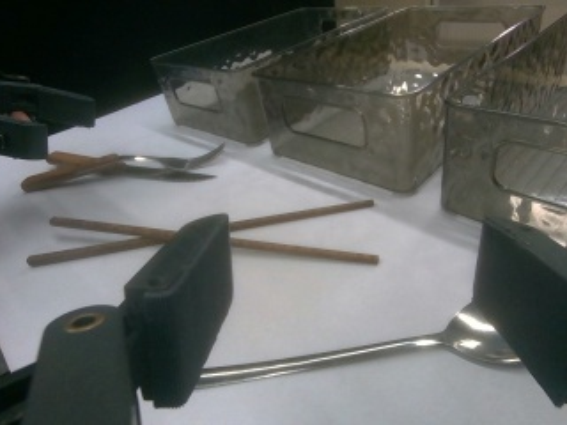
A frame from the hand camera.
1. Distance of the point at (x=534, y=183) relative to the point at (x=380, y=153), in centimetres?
~10.0 centimetres
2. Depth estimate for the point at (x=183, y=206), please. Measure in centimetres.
~32.3 centimetres
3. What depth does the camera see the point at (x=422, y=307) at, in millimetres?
~196 millimetres
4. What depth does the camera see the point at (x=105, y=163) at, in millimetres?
~385 millimetres
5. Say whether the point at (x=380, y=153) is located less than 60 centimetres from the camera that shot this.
yes
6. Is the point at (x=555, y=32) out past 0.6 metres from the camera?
no
